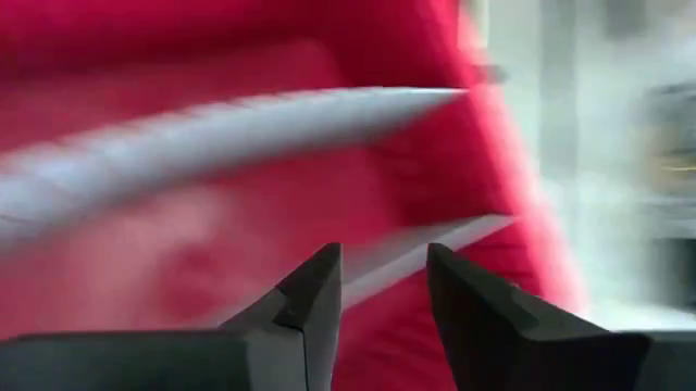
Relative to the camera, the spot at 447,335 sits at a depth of 8.9 cm.
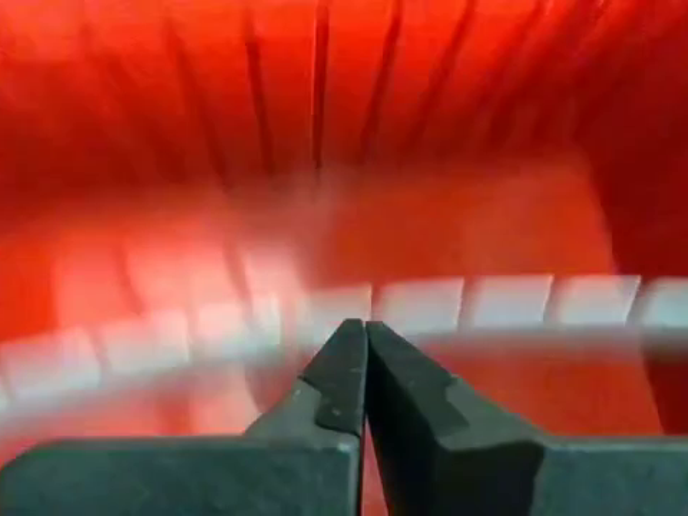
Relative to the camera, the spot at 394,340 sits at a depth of 9.4 cm.
